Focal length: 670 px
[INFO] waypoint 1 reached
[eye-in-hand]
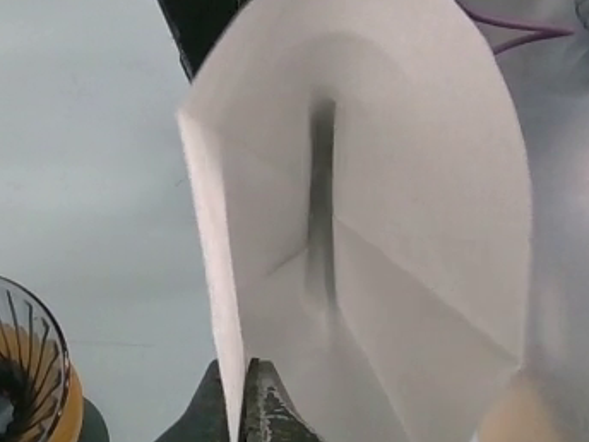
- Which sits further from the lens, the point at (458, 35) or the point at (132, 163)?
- The point at (132, 163)
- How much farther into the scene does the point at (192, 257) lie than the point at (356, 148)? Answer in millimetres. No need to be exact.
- 398 mm
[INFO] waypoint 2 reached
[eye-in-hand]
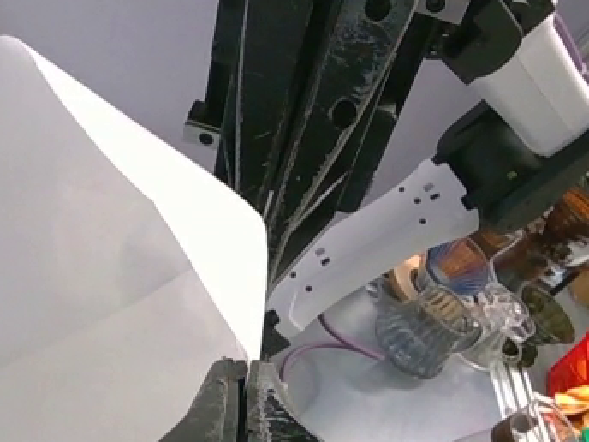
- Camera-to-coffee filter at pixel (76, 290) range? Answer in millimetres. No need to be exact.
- 153 mm
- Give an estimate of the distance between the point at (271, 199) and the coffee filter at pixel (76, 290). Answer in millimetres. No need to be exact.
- 90 mm
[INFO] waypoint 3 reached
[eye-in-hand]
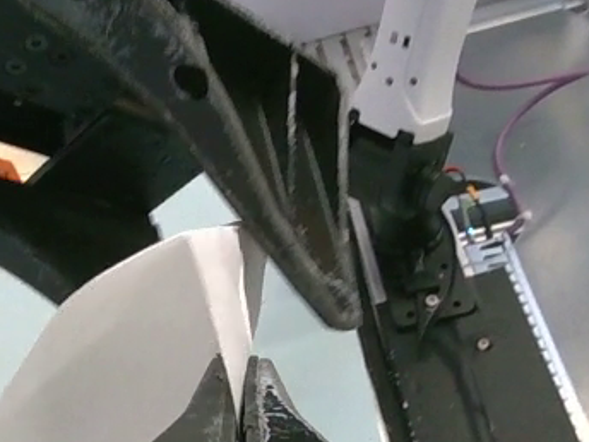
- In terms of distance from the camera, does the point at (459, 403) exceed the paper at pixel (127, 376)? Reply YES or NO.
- YES
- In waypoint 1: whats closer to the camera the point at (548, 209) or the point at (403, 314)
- The point at (403, 314)
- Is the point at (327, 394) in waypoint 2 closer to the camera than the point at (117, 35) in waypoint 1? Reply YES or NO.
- NO
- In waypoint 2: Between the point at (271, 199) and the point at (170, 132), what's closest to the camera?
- The point at (271, 199)
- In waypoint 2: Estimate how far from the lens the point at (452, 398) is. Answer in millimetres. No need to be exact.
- 893 mm
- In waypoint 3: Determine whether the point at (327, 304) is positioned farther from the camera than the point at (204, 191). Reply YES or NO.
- NO
